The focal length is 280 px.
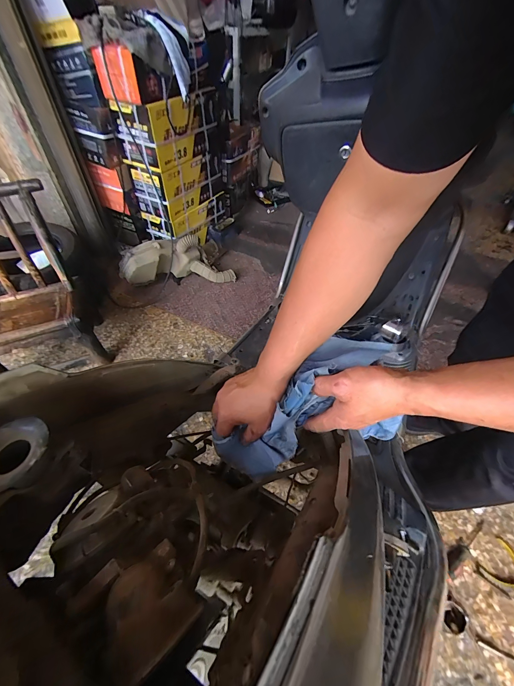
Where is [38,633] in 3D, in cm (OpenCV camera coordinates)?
(-14.2, 18.9, 18.6)

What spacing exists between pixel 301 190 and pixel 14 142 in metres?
1.134

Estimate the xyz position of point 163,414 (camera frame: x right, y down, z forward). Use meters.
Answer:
(-0.157, 0.120, 0.479)

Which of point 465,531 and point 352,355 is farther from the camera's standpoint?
point 465,531

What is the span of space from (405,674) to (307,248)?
1.465 feet

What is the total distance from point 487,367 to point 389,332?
0.341m

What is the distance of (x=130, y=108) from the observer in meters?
0.915

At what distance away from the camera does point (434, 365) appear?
1053 millimetres

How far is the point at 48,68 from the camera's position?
34.95 inches

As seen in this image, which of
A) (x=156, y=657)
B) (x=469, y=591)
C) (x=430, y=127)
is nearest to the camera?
(x=156, y=657)

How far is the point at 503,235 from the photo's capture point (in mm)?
1565

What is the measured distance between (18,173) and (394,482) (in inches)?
63.69

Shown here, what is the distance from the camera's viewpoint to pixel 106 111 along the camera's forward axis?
0.946 metres

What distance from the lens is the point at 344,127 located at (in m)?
0.483

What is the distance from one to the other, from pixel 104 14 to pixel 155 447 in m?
1.169

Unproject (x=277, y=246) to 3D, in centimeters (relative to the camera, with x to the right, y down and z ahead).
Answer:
(10.3, -48.4, 141.9)

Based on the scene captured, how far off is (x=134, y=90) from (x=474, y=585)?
5.261ft

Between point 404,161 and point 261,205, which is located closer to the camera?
point 404,161

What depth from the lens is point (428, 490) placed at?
572mm

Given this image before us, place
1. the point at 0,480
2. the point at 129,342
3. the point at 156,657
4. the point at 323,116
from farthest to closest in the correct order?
the point at 129,342
the point at 323,116
the point at 0,480
the point at 156,657

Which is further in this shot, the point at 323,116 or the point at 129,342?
the point at 129,342

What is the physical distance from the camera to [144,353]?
1.041m

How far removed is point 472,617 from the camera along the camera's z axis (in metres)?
0.635
